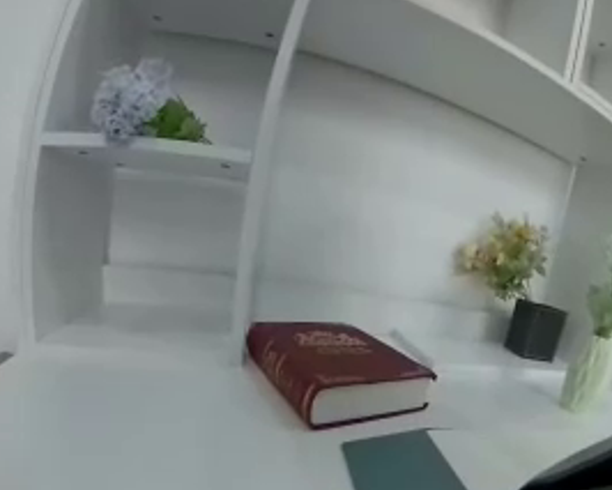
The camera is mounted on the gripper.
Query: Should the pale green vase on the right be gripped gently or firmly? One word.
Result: Gently
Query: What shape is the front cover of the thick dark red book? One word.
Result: Rectangular
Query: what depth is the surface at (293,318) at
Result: 26.9 inches.
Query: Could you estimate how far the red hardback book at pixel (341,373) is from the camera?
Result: 13.3 inches.
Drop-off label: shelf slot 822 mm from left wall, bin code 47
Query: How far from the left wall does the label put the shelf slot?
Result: 822 mm
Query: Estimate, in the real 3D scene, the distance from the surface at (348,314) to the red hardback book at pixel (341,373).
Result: 14.2 inches.
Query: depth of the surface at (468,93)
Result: 24.9 inches.
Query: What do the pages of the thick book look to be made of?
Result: Paper, by the look of it
